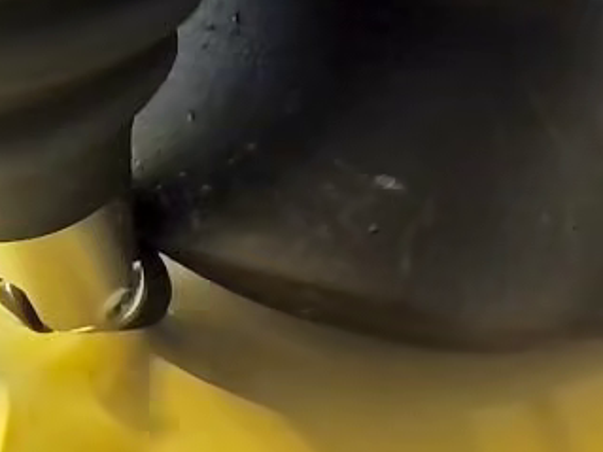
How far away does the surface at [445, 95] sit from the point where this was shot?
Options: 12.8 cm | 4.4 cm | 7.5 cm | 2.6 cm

7.5 cm

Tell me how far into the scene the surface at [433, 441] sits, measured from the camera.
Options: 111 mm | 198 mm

111 mm

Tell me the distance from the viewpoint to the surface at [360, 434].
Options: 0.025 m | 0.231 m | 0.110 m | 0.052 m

0.110 m

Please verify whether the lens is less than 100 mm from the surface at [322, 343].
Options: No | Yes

No

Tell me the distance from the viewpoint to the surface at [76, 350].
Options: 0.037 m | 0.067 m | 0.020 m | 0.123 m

0.123 m

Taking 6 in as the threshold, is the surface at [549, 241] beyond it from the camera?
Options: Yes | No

No

